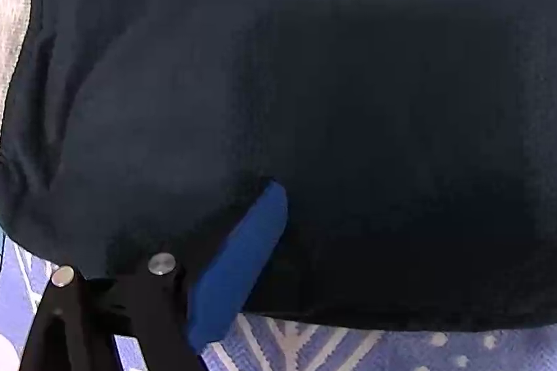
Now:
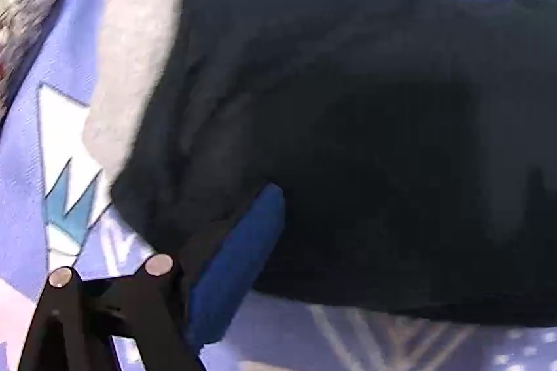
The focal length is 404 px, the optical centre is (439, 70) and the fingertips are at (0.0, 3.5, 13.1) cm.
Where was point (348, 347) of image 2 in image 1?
[233, 355]
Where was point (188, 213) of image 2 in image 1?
[52, 205]
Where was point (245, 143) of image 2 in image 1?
[108, 122]
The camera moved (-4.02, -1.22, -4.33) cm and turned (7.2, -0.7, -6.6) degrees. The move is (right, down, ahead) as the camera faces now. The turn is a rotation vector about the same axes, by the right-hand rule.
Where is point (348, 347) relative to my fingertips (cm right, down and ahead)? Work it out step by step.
Same point in image 1: (233, 355)
Lens distortion: too large to triangulate
Estimated depth ≈ 12.3 cm
Right of the camera ≈ -3.4 cm
Down from the camera ≈ 10.5 cm
Offset = (right, down, depth) - fingertips = (-3.4, 10.5, 12.3) - (0.0, 3.5, 13.1) = (-3.4, 7.0, -0.8) cm
Between the fingers? no
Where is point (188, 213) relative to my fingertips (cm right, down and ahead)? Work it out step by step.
Same point in image 1: (52, 205)
Lens distortion: too large to triangulate
Estimated depth ≈ 12.1 cm
Right of the camera ≈ -9.3 cm
Down from the camera ≈ 5.3 cm
Offset = (right, down, depth) - fingertips = (-9.3, 5.3, 12.1) - (0.0, 3.5, 13.1) = (-9.3, 1.8, -1.0) cm
Between the fingers? no
